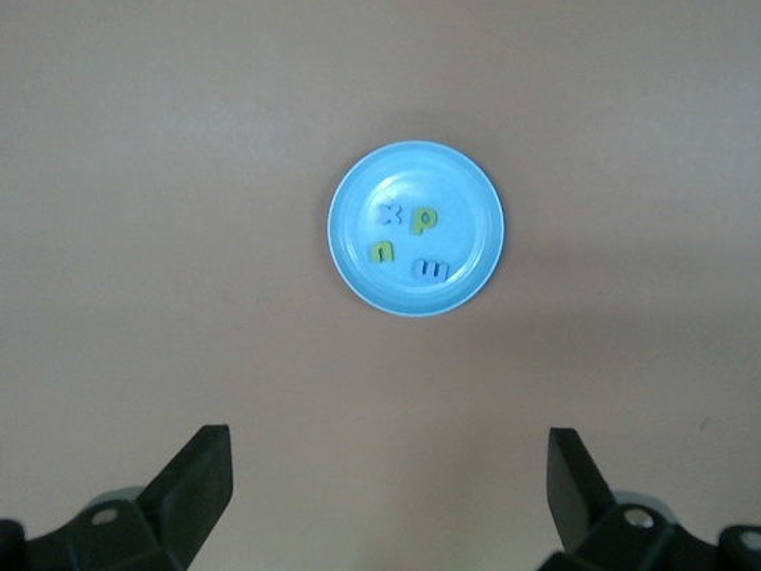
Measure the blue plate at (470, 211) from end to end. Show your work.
Physical span ≈ 20.2 cm
Edge pixels: (327, 229), (505, 229)
Span in the image = 505 - 327 = 178 px
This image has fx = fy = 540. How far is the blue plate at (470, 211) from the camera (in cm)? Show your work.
Distance from the camera = focal length × physical span / span in the image = 540 × 20.2 / 178 = 61.3 cm
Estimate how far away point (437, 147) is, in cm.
60.0
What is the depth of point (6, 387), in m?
0.652
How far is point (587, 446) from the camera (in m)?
0.676
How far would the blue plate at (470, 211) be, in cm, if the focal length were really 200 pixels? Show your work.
Distance from the camera = focal length × physical span / span in the image = 200 × 20.2 / 178 = 22.7 cm
